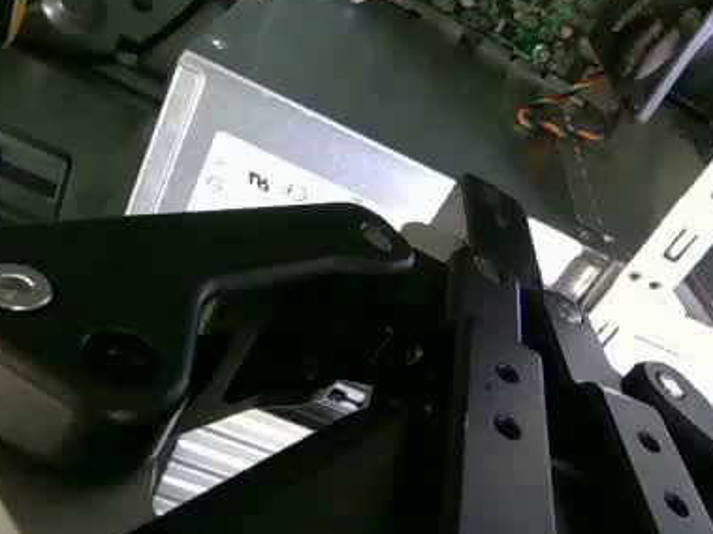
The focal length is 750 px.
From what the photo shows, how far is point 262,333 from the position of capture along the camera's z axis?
0.324 feet

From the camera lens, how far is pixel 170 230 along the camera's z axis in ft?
0.307

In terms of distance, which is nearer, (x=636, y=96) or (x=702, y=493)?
(x=702, y=493)

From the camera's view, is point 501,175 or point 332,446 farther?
point 501,175

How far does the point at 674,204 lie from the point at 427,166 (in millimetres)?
71

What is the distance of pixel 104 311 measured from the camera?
77mm

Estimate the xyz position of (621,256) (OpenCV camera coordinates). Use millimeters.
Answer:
(82, -3, 223)

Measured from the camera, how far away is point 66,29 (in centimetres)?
36.4

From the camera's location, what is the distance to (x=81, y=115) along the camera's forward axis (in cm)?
35.6

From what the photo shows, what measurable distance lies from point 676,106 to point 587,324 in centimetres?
11.4

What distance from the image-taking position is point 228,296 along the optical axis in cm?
9.0

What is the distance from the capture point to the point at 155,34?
364 mm

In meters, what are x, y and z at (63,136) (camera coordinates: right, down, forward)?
(-0.128, -0.058, 0.344)

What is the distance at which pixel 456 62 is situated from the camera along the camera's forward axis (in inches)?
12.23

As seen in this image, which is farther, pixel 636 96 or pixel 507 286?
pixel 636 96

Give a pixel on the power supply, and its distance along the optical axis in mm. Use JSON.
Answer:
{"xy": [294, 160], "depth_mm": 220}

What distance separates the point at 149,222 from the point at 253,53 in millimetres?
143
